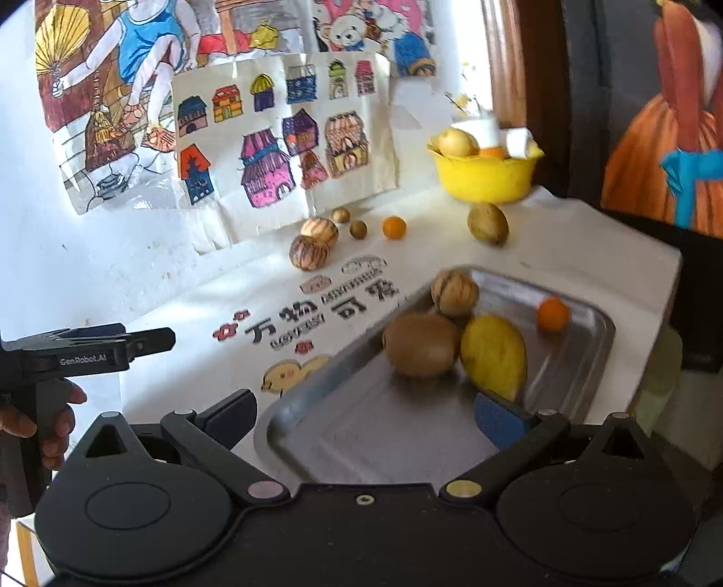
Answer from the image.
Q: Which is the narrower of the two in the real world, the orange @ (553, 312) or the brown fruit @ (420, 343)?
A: orange
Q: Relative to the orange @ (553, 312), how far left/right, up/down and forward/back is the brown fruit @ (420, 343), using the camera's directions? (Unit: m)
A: left: 0.131 / down: 0.023 / back: 0.021
